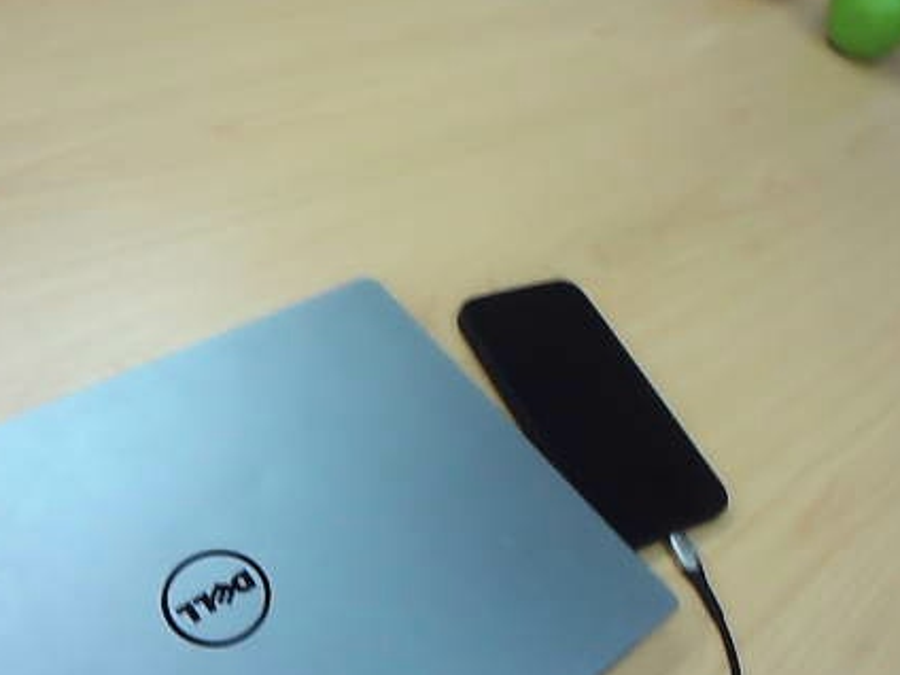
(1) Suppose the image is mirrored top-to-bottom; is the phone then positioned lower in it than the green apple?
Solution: no
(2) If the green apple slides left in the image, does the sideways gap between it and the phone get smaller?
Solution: yes
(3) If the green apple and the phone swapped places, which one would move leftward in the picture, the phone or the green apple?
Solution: the green apple
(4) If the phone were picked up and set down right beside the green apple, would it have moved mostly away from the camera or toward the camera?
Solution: away from the camera
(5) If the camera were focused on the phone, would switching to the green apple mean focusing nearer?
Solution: no
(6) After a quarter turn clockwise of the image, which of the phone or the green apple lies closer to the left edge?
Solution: the phone
